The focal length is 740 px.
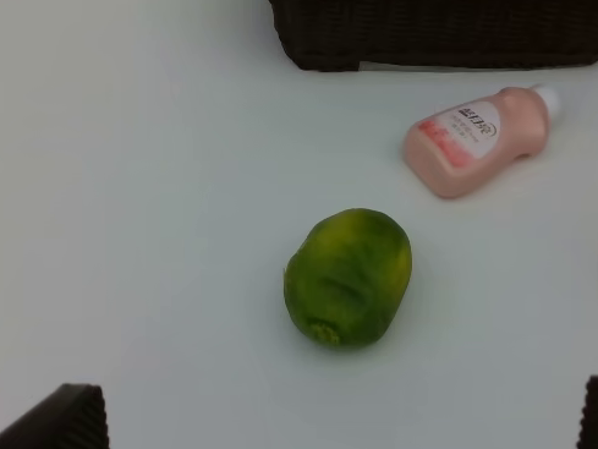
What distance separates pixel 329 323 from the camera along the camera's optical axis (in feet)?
1.18

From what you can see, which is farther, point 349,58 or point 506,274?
point 349,58

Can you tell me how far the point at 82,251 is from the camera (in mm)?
420

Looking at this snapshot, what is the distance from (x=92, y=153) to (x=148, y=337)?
137mm

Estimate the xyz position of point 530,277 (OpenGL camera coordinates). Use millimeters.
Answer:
(130, -30, -415)

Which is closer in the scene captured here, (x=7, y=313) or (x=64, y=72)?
(x=7, y=313)

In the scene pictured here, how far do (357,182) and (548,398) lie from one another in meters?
0.17

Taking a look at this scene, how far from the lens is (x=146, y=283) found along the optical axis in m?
0.41

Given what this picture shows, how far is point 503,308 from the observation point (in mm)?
403

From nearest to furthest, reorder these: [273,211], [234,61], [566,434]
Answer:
[566,434] → [273,211] → [234,61]

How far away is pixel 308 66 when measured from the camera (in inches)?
20.06

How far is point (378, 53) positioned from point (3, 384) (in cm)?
30.2

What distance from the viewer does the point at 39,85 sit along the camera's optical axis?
499mm

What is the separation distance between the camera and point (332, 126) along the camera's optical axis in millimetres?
483

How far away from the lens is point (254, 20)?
0.55 metres

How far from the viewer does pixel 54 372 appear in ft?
1.23

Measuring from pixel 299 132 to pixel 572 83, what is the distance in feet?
0.64

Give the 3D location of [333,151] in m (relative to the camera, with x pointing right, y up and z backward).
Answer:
(0.022, 0.047, -0.471)

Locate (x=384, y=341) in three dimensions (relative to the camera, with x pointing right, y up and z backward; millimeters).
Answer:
(45, -62, -389)

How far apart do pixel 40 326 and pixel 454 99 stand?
0.971 ft

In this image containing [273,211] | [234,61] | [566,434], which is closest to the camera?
[566,434]

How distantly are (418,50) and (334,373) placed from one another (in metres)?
0.23

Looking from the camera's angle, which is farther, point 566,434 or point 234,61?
point 234,61
